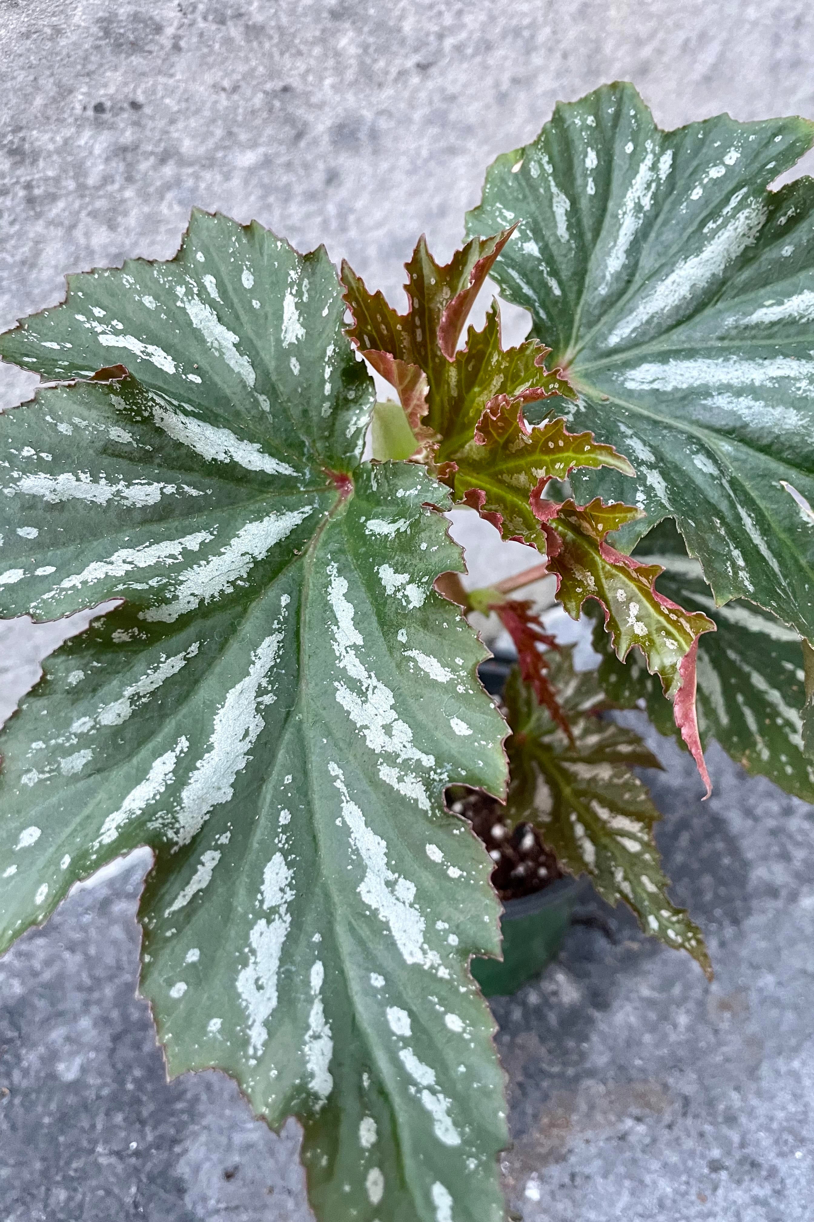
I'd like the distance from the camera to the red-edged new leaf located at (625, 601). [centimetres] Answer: 27.4 centimetres
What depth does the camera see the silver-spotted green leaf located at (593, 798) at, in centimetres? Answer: 42.2 centimetres
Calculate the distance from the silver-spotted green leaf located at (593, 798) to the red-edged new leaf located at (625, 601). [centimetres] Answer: 16.7 centimetres
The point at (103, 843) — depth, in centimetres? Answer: 26.9 centimetres
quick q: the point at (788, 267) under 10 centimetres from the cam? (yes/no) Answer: No
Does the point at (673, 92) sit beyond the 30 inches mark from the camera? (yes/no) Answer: No
